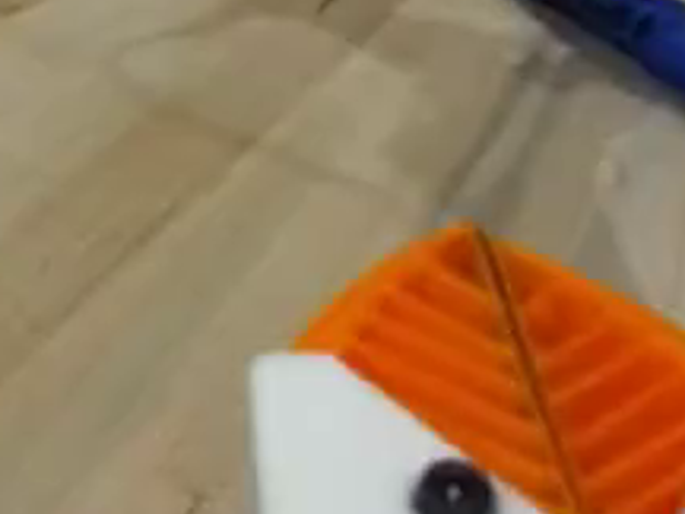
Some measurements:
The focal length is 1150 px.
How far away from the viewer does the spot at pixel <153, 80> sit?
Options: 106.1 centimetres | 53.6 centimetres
53.6 centimetres
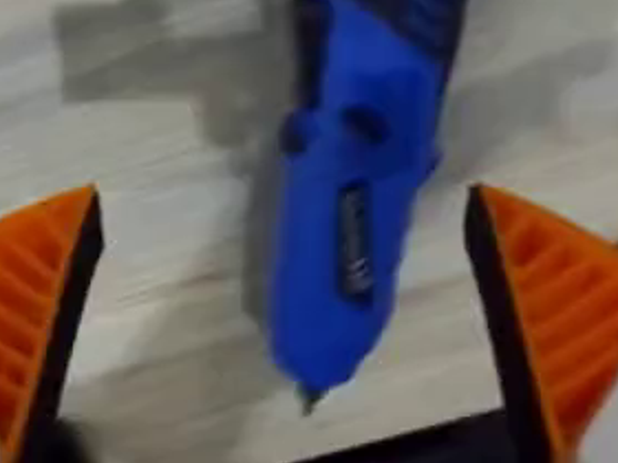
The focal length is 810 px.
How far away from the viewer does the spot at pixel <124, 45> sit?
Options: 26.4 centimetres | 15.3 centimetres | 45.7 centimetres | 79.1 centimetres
26.4 centimetres
